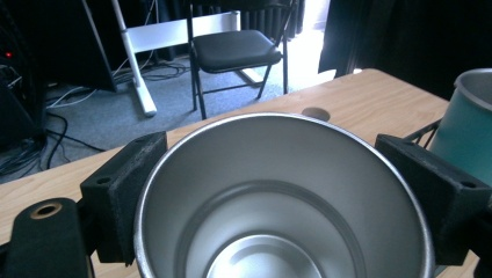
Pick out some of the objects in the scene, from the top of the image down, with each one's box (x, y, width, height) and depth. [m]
white metal stand: [111, 0, 129, 117], 1.608 m
black curtain: [319, 0, 173, 100], 1.246 m
black folding chair: [186, 0, 109, 119], 1.101 m
black curtain: [142, 0, 163, 60], 2.152 m
black curtain: [86, 0, 60, 70], 1.587 m
teal metal cup: [429, 68, 63, 118], 0.208 m

